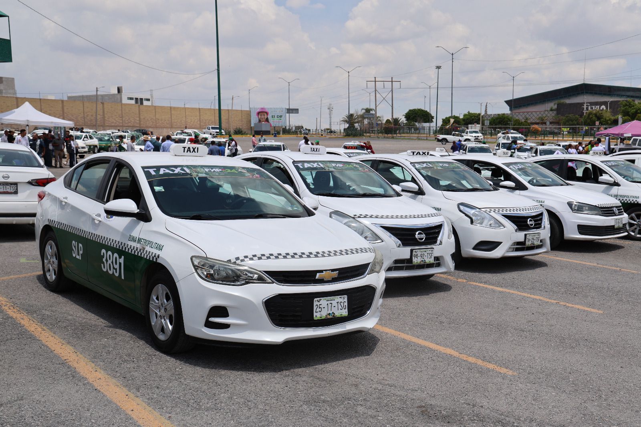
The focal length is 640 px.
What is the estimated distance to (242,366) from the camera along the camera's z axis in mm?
5016

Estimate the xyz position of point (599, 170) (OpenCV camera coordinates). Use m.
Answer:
(5.81, -0.90, 13.39)

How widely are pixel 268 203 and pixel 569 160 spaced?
9.56 m

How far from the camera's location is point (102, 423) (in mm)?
3932

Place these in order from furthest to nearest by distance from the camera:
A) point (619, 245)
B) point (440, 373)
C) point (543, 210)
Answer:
1. point (619, 245)
2. point (543, 210)
3. point (440, 373)

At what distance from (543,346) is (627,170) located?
925 cm

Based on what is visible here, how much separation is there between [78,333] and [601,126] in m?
62.5

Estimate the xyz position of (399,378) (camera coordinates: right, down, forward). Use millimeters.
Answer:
(597, 1254, 4871)

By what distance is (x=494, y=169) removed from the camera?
12.1 m

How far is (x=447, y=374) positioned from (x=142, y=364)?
2365 millimetres

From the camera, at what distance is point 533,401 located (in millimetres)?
4508

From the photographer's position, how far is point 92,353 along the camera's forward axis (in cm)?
520

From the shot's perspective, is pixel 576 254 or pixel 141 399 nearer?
pixel 141 399

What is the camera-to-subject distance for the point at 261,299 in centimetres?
472

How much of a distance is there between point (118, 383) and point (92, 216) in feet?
7.10

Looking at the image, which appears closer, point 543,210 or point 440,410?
point 440,410

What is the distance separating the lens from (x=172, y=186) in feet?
19.5

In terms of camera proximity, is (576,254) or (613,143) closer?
(576,254)

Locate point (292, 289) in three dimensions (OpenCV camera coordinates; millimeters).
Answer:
(-211, 565, 4805)

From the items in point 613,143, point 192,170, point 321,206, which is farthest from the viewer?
point 613,143

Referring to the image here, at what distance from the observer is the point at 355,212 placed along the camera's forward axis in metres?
7.97

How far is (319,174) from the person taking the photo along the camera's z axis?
9.17 m

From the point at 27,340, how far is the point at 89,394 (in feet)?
4.80
